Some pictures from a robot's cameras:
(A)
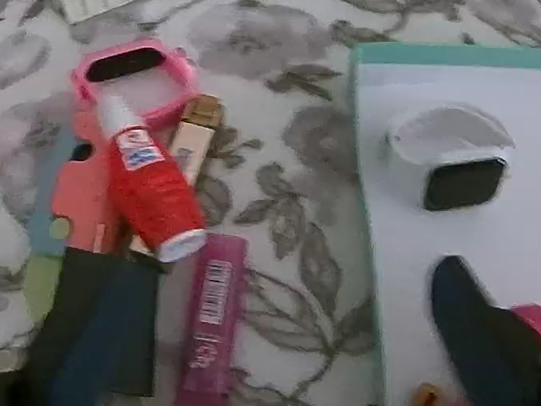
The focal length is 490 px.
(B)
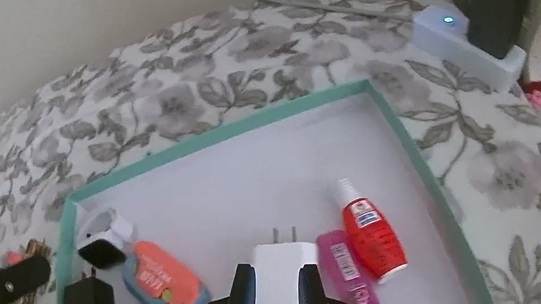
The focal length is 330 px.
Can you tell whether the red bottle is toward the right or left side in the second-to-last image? Left
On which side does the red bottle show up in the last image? Right
